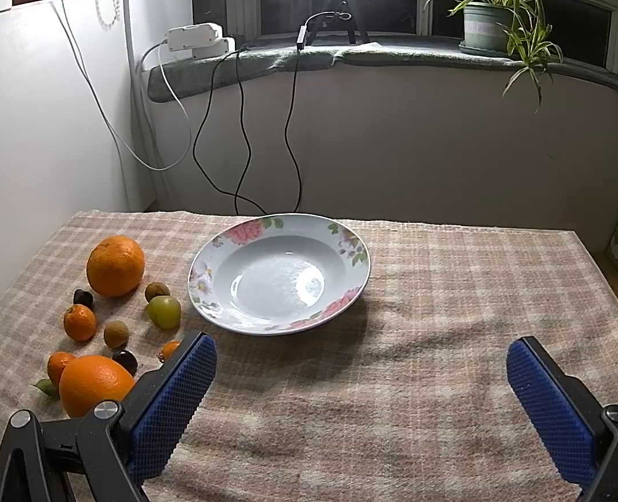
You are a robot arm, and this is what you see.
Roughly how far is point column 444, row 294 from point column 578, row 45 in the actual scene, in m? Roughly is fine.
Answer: Approximately 1.47 m.
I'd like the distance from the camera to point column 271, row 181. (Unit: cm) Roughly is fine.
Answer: Approximately 74 cm.
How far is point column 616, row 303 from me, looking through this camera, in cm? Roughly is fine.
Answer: Approximately 27 cm.
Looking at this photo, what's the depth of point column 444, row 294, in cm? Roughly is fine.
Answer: Approximately 33 cm.
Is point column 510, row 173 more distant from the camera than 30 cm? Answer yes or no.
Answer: Yes.
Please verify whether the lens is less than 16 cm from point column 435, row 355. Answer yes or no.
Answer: No.
